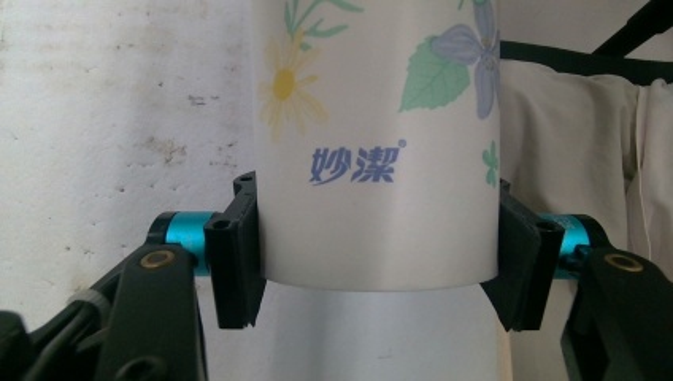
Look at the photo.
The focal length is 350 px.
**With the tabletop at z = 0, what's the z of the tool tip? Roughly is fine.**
0.07 meters

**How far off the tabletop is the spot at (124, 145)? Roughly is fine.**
0.00 meters

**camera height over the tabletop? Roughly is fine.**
0.18 meters

